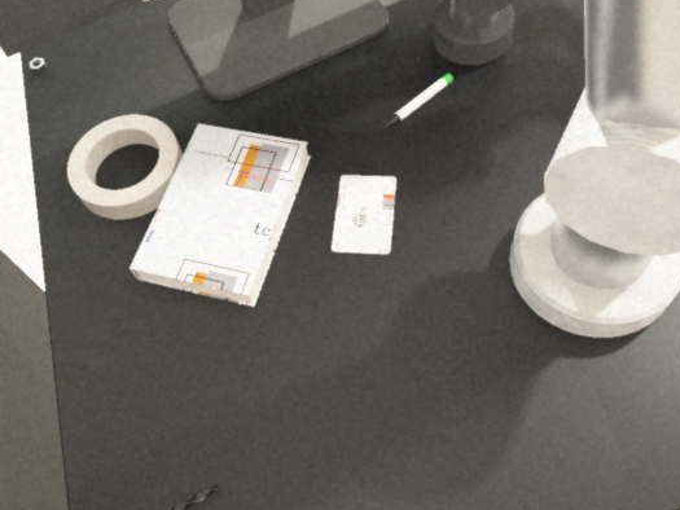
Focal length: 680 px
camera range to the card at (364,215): 65cm
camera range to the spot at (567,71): 71cm
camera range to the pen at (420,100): 70cm
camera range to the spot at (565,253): 54cm
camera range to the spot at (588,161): 41cm
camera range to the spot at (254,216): 63cm
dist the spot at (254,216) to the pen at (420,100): 21cm
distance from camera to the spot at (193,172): 66cm
